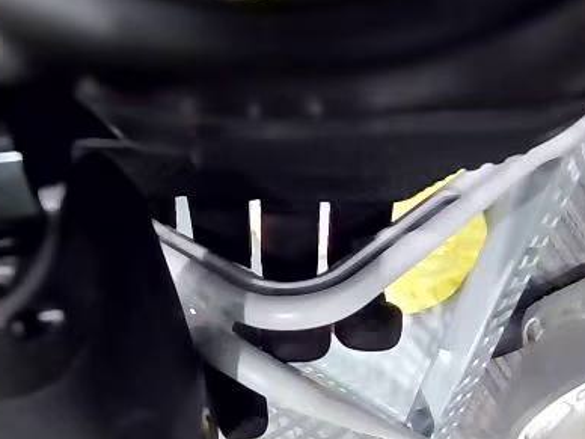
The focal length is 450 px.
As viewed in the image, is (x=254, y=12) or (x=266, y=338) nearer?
(x=254, y=12)

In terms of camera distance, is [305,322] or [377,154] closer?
[377,154]

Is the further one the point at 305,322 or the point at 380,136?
the point at 305,322

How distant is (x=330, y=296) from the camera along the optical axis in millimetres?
86

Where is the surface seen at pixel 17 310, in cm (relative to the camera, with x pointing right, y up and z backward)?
(-2.6, -0.9, -4.3)

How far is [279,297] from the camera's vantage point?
0.085 meters

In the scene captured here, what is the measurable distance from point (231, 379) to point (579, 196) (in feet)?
2.104

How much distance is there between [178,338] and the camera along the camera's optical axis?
0.215ft

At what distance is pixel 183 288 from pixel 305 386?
3.3 cm

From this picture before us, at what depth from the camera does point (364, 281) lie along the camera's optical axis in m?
0.088

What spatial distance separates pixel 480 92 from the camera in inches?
2.10

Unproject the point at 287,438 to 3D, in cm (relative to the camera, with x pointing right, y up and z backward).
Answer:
(-0.4, -16.7, -33.3)

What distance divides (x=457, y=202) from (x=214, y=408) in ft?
0.216

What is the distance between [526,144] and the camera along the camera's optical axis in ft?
0.206

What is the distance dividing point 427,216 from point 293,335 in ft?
0.127

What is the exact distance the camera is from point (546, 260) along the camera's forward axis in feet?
2.027

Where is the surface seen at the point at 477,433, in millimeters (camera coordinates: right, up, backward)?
(276, -320, -648)

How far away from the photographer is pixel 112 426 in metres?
0.053

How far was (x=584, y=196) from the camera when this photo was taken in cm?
59.7

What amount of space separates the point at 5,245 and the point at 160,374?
25mm
